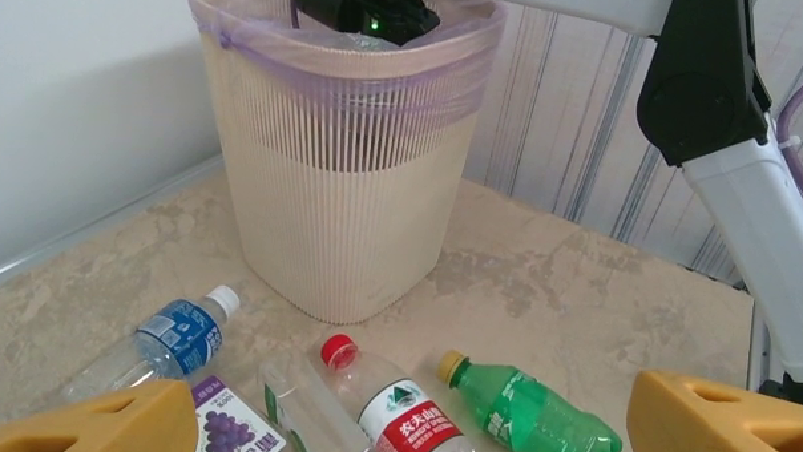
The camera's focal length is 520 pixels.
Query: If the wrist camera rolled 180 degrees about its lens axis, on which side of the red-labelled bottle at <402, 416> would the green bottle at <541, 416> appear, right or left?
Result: left
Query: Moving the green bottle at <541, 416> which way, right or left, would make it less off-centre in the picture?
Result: left
